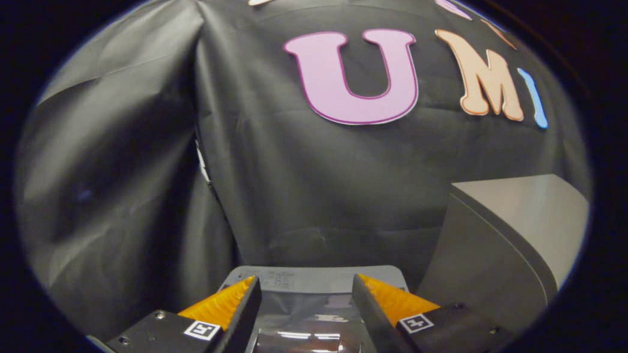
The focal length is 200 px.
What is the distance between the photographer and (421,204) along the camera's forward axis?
30.5 cm

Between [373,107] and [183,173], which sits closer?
[373,107]

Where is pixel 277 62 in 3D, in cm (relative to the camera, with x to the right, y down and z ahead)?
(-5.5, -21.4, 26.2)

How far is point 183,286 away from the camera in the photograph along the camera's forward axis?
286 millimetres

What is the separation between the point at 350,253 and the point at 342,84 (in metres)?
0.341

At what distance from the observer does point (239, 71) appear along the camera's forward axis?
0.273m

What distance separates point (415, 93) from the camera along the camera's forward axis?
0.243 metres

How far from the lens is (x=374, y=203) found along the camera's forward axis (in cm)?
31.8

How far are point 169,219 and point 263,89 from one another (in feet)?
1.045

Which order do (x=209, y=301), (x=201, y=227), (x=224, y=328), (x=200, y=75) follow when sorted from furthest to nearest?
(x=201, y=227)
(x=200, y=75)
(x=209, y=301)
(x=224, y=328)

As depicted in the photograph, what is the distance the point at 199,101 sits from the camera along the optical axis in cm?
29.4

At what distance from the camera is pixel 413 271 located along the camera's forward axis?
348 millimetres

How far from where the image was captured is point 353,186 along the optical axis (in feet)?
1.030

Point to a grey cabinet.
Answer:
[513,239]

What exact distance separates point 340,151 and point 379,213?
13.9 cm

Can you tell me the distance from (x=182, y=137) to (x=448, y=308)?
16.91 inches

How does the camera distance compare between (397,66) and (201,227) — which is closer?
(397,66)

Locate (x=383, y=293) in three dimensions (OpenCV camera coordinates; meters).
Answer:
(0.048, 0.088, 0.103)
